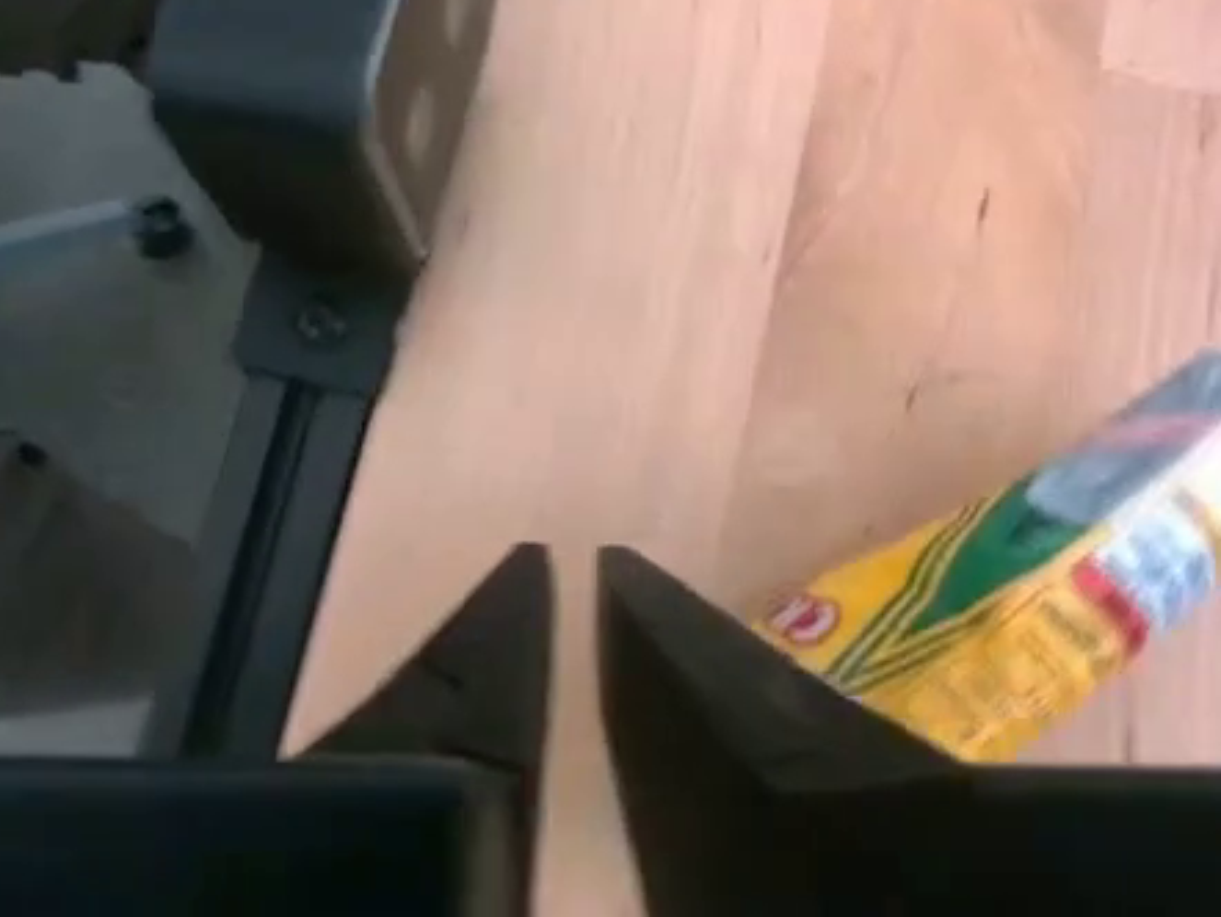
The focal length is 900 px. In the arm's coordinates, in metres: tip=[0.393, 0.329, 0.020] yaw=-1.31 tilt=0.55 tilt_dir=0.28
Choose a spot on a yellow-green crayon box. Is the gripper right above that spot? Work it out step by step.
Yellow-green crayon box: pixel (970, 628)
Going straight down, the gripper lands at: (576, 581)
Offset right in the image ≈ 0.046 m
Offset up in the image ≈ -0.006 m
Image right, in the arm's axes = (cos(yaw), sin(yaw)) = (cos(-1.31), sin(-1.31)) = (0.258, -0.966)
Image up, in the arm's axes = (-sin(yaw), cos(yaw)) = (0.966, 0.258)
Move = offset right · image right + offset up · image up = 0.046 · (0.258, -0.966) + (-0.006) · (0.966, 0.258) = (0.006, -0.046) m
Target = tip + move = (0.393, 0.329) + (0.006, -0.046) = (0.399, 0.283) m
Length of the move = √(0.006² + (-0.046)²) = 0.046 m
Lined up (within 0.02 m)? 0.046 ≥ 0.02, so no
